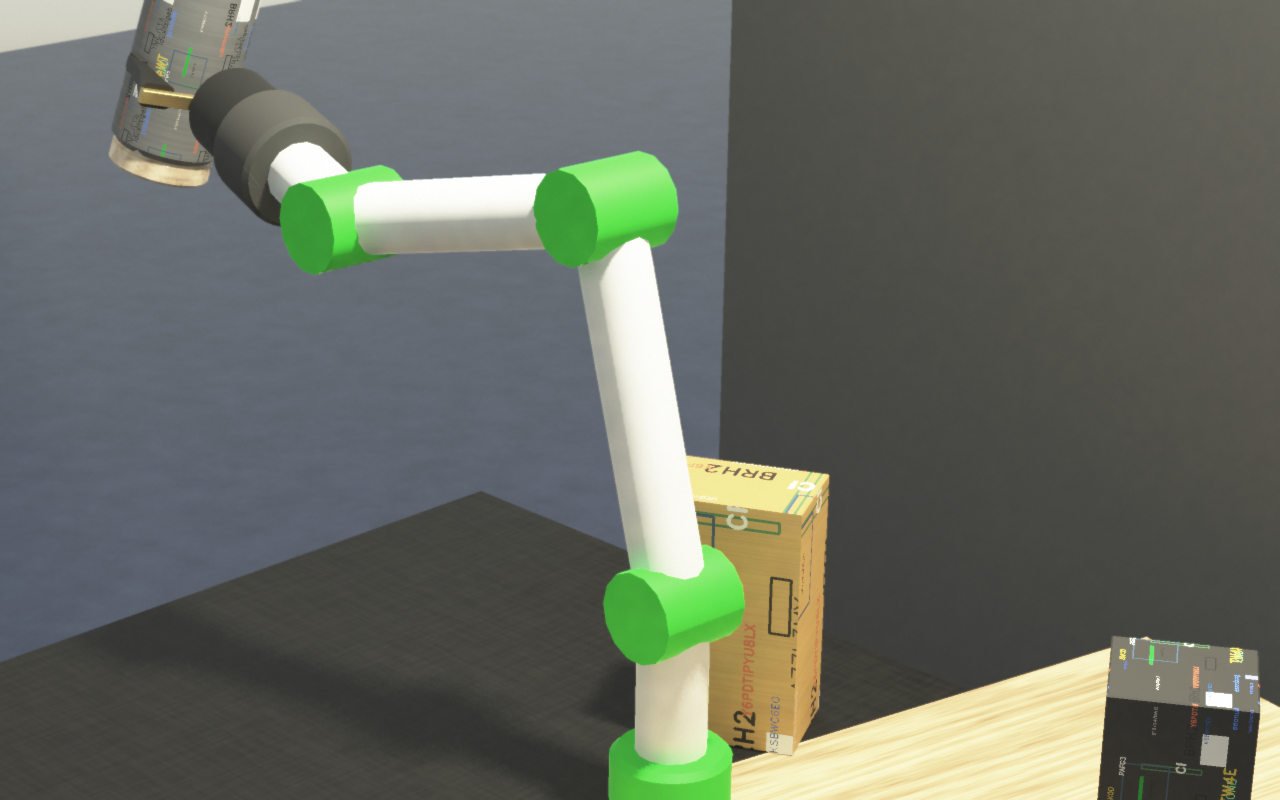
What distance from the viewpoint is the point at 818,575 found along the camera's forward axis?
1566 millimetres

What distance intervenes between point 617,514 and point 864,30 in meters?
1.657

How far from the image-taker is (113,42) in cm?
614.4

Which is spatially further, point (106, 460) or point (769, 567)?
point (106, 460)

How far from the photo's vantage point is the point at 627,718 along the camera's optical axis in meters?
1.601

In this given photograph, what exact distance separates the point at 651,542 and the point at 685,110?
4245 millimetres

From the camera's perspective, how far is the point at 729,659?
5.079 ft

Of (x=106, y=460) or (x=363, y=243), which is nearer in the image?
(x=363, y=243)

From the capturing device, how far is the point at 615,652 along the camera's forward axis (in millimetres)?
1687

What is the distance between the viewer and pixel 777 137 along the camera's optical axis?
202.1 cm

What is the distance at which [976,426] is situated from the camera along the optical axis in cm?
195.1

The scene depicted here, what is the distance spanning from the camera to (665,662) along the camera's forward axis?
145.0 centimetres

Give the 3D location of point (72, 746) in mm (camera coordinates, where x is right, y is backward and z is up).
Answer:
(-338, -1555, -206)

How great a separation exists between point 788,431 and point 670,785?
665mm

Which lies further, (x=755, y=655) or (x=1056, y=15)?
(x=1056, y=15)

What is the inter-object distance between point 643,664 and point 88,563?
6.653 feet

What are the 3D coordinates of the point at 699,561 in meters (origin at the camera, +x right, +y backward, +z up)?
(0.033, -1.447, -0.089)
